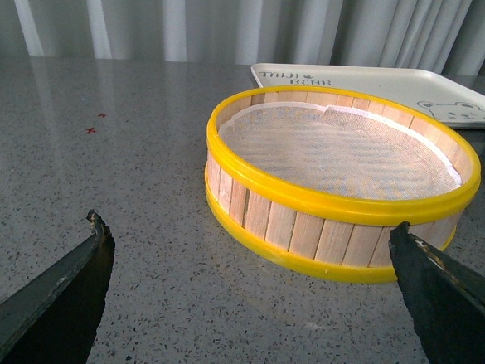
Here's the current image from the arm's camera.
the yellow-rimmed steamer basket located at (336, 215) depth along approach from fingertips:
0.080 m
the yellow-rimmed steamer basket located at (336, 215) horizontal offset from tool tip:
Right by 0.061 m
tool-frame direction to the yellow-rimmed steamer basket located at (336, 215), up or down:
Down
